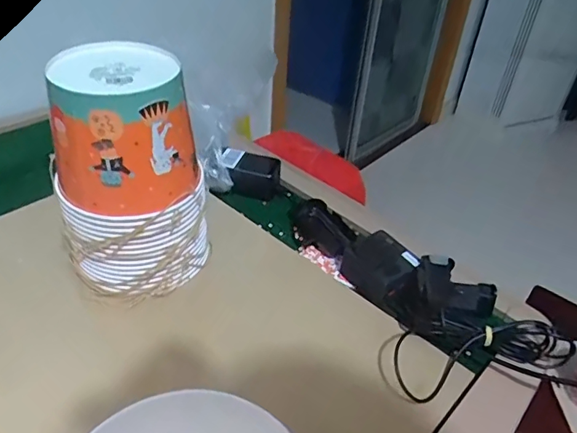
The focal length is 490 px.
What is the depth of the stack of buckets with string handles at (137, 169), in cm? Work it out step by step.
Edge pixels: (117, 40), (137, 297)
Actual span ≈ 29.2 cm
Span in pixels = √((137 − 117)² + (297 − 40)²) = 258 px
Depth = focal length × actual span ÷ span in pixels = 490 × 29.2 ÷ 258 = 55.5 cm
